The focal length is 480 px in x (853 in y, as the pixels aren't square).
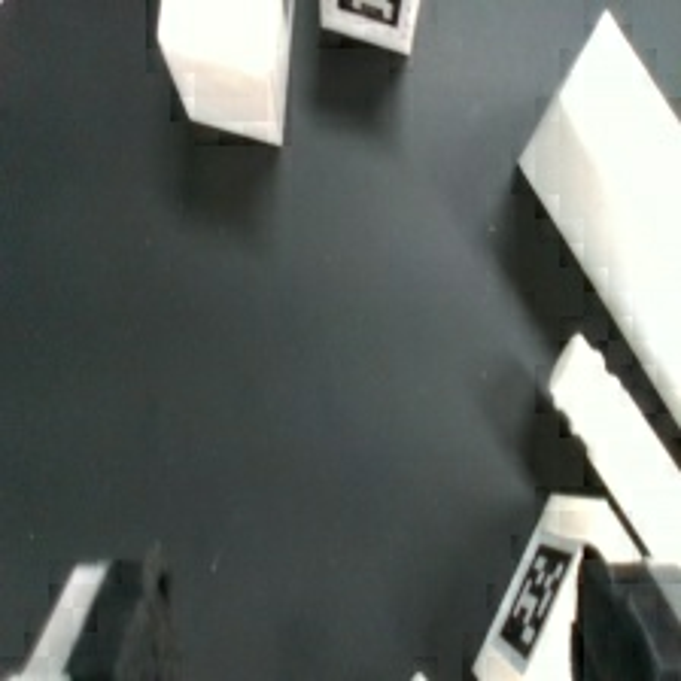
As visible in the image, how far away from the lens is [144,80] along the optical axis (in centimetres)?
15.9

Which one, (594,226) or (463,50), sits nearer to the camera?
(594,226)

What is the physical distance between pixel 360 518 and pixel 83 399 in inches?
3.47

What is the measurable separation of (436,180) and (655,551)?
8.9 centimetres

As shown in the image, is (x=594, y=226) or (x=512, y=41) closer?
(x=594, y=226)

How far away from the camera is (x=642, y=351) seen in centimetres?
15.0

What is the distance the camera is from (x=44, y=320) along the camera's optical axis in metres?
0.151

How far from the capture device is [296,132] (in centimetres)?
15.9

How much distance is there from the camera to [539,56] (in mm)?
163

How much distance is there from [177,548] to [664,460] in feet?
0.466

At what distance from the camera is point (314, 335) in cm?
15.3

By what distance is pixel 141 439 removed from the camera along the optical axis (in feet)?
0.488

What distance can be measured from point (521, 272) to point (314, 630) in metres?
0.091

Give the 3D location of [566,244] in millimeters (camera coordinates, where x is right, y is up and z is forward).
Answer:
(72, 17, 157)

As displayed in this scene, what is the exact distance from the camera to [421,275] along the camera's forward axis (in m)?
0.155

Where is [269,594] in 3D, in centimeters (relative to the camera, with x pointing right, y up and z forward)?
(-2.3, -4.4, 14.6)

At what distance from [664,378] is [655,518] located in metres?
0.026

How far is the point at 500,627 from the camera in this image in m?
0.141

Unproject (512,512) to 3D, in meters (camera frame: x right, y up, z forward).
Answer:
(0.052, -0.031, 0.149)

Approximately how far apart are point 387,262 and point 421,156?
0.023 meters
